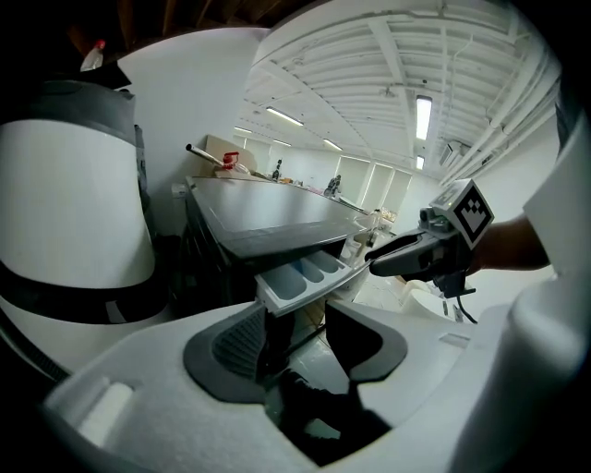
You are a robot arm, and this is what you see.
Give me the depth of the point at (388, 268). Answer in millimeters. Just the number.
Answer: 167
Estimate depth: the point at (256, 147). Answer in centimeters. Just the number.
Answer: 575.7
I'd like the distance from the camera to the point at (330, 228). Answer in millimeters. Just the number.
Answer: 270
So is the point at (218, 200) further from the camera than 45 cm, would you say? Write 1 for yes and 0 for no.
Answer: 0
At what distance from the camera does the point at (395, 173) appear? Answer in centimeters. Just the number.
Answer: 478.8
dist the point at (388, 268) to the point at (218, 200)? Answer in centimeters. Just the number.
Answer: 32.4
